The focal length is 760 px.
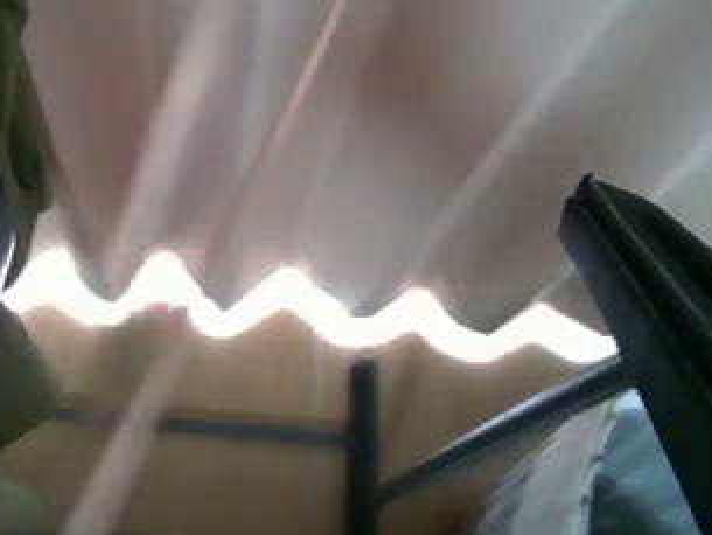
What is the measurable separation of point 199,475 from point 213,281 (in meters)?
0.263

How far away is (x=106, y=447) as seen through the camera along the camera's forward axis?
0.988m

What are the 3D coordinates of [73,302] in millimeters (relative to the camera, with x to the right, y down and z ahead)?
(-399, 50, 1037)

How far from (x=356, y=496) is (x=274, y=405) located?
0.163 meters

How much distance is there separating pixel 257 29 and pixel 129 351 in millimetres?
589

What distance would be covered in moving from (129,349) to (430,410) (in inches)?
17.08

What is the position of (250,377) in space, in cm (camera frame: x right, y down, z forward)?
(-15.0, 15.4, 107.1)

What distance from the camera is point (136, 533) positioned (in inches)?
38.27

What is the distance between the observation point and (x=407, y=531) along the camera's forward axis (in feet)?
3.464

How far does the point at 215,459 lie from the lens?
1.027 metres

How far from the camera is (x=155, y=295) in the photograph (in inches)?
41.98

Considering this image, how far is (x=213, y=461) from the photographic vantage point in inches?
40.36

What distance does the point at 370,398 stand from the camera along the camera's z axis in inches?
43.51

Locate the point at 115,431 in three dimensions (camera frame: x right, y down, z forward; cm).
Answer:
(-32.3, 22.0, 99.8)

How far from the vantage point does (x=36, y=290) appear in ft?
3.378

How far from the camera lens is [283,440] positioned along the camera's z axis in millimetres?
1056
